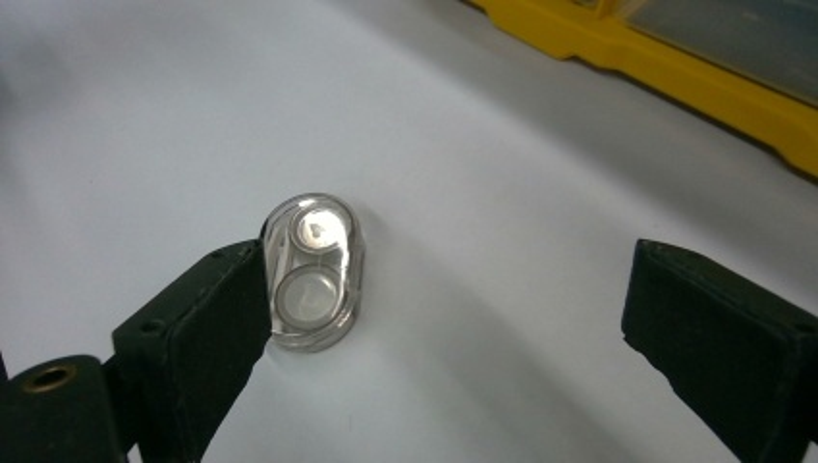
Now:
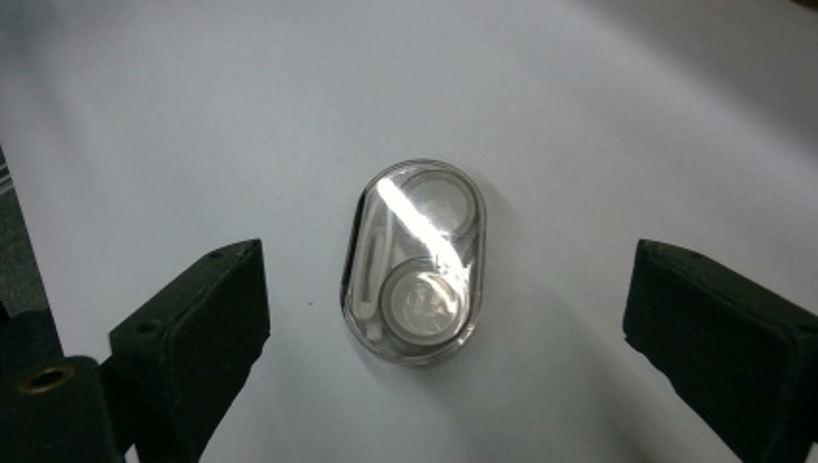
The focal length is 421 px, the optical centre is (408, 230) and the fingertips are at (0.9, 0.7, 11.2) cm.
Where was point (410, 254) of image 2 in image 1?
[301, 262]
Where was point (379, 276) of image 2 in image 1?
[277, 281]
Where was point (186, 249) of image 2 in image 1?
[125, 281]
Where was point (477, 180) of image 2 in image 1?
[355, 206]
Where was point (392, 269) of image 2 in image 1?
[286, 274]
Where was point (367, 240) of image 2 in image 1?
[270, 255]
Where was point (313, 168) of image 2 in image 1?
[230, 208]
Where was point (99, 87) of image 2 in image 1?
[52, 154]
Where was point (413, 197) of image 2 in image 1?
[303, 221]
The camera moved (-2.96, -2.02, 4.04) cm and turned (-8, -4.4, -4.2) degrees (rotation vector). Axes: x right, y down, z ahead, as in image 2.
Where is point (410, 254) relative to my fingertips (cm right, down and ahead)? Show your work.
In image 1: (301, 262)
Lens distortion: small
With the camera's turn undone = (301, 262) rotated by (8, 4.4, 4.2) degrees = (335, 196)
Shift in x = 335 - 410 = -75 px
Pixels from centre = 335 - 408 = -73 px
Depth = (focal length × move right - pixels from centre × move ahead) / shift = (421 × (-2.96) - (-73) × 4.04) / (-75) = (-1246.16 - (-294.92)) / (-75) = -951.24 / (-75) = 12.7 cm
Right of the camera = (x - centre x) × depth / focal length = (410 - 408) × 12.7 / 421 = 0.1 cm
Down from the camera = (y - centre y) × depth / focal length = (254 - 230) × 12.7 / 421 = 0.7 cm
From the fingertips = (right, down, depth) - fingertips = (0.1, 0.7, 12.7) - (0.9, 0.7, 11.2) = (-0.8, 0.0, 1.5) cm
Is that point where the fingertips would close? maybe
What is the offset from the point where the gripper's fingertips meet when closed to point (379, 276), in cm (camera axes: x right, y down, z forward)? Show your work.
In image 1: (277, 281)
Lens distortion: small
With the camera's turn undone = (277, 281) rotated by (8, 4.4, 4.2) degrees = (311, 213)
Shift in x = 311 - 379 = -68 px
Pixels from centre = 311 - 408 = -97 px
Depth = (focal length × move right - pixels from centre × move ahead) / shift = (421 × (-2.96) - (-97) × 4.04) / (-68) = (-1246.16 - (-391.88)) / (-68) = -854.28 / (-68) = 12.6 cm
Right of the camera = (x - centre x) × depth / focal length = (379 - 408) × 12.6 / 421 = -0.9 cm
Down from the camera = (y - centre y) × depth / focal length = (276 - 230) × 12.6 / 421 = 1.4 cm
From the fingertips = (right, down, depth) - fingertips = (-0.9, 1.4, 12.6) - (0.9, 0.7, 11.2) = (-1.8, 0.7, 1.4) cm
Is that point where the fingertips would close? maybe
